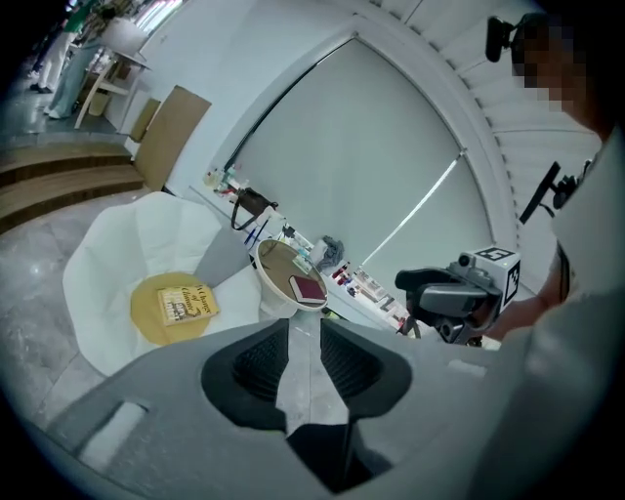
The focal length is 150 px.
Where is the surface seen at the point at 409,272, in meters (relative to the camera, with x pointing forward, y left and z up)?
(0.178, -0.135, -0.035)

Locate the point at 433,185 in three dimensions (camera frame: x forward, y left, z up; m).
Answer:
(1.229, -1.296, 0.664)

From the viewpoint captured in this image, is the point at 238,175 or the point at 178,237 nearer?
the point at 178,237

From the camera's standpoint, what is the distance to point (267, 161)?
3.937ft

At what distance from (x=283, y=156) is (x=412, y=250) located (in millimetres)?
1687

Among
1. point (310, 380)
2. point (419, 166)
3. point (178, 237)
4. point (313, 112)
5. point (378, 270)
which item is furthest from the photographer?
point (378, 270)

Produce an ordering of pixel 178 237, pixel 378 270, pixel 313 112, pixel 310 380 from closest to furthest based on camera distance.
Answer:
pixel 178 237
pixel 310 380
pixel 313 112
pixel 378 270

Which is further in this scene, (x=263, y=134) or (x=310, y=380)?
(x=263, y=134)

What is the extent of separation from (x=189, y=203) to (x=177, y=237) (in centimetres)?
19.2

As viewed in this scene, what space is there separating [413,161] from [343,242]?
1.098 metres

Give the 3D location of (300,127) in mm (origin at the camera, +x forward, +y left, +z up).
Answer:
(1086, 93, 1061)

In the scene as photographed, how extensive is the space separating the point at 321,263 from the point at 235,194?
1003mm

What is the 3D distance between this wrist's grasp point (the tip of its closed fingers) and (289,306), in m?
0.949

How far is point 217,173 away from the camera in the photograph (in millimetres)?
1052

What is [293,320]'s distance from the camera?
47.99 inches

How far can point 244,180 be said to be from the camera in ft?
4.016

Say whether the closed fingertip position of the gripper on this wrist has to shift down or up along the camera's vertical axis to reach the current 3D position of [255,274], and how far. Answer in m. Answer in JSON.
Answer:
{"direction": "down", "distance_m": 0.104}

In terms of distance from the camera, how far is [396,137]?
3.540ft

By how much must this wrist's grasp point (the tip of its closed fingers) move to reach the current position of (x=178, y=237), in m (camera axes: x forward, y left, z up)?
(0.473, 0.663, 0.101)

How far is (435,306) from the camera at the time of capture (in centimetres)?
12.3

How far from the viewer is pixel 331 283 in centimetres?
148.3

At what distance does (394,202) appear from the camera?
1320 mm

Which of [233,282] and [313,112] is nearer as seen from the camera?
[233,282]

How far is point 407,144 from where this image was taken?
3.594ft

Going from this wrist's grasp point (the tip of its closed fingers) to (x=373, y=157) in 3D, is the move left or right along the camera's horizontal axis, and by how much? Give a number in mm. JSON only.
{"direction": "right", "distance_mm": 568}

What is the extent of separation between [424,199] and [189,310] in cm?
202.5

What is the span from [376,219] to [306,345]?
1.329 meters
